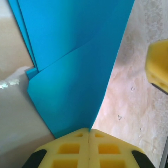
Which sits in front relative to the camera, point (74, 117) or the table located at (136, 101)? point (74, 117)
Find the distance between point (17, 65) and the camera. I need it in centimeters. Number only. 6.8
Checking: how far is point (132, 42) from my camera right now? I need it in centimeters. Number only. 19.0
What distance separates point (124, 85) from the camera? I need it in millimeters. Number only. 166
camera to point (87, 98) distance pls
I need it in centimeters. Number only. 9.5
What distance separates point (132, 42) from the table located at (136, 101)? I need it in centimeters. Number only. 8.4
